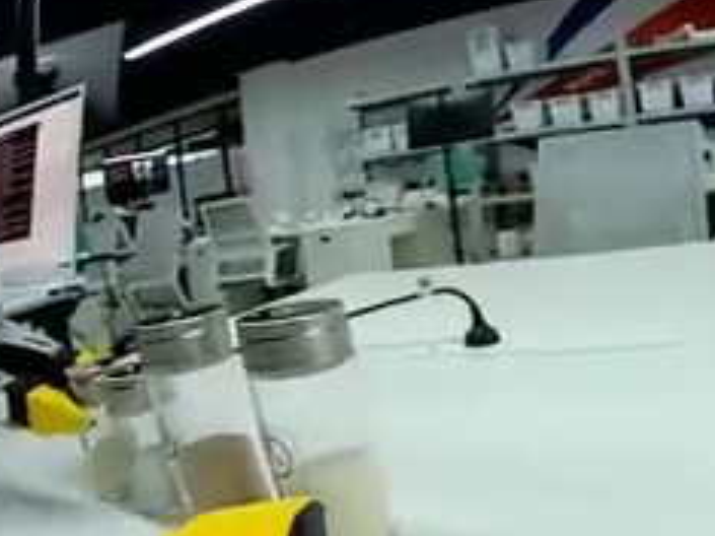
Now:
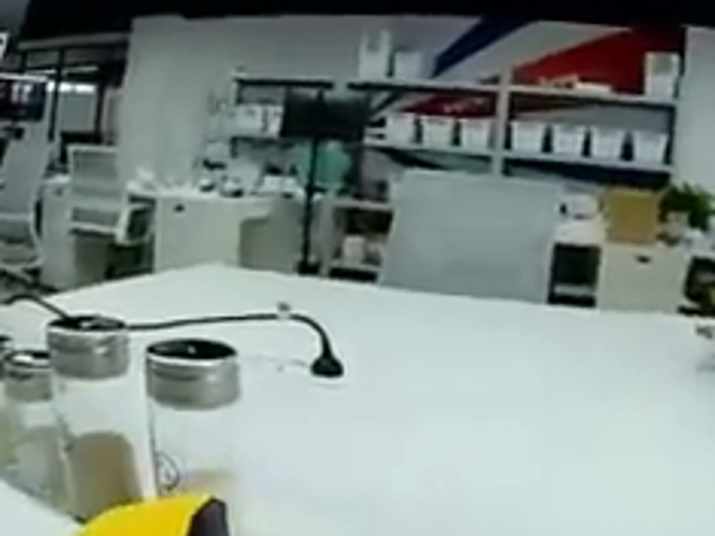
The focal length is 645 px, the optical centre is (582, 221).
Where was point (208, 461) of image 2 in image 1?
[331, 442]
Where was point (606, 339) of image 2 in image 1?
out of view
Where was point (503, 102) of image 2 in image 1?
[624, 67]
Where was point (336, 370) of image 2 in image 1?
[491, 338]
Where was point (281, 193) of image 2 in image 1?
[423, 204]
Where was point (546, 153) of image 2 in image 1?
[678, 108]
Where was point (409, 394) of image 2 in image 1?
[573, 347]
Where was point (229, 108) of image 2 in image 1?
[355, 136]
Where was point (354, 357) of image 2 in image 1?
[510, 324]
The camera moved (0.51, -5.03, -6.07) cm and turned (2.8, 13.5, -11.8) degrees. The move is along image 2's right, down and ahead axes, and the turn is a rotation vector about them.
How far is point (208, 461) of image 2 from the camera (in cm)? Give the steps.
Same point in image 1: (331, 442)
Lens distortion: too large to triangulate
Depth: about 28.3 cm
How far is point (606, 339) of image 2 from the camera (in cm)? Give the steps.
Same point in image 1: out of view, so can't triangulate
Depth: about 101.5 cm
